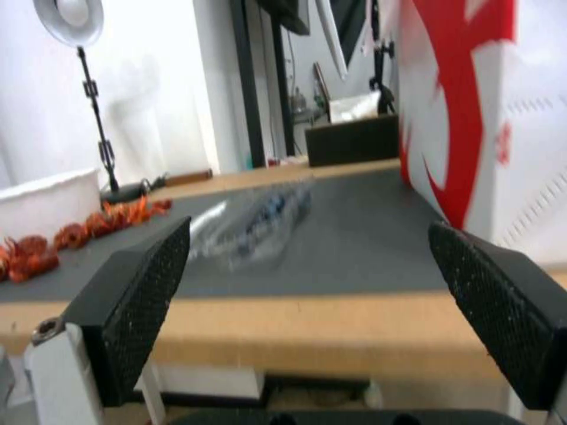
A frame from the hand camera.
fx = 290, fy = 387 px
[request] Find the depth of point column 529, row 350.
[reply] 0.071 m.
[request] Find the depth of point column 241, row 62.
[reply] 0.979 m.
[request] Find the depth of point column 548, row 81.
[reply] 0.193 m.
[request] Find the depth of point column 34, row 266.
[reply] 0.413 m.
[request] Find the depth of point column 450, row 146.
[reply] 0.270 m.
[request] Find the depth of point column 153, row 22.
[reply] 0.874 m.
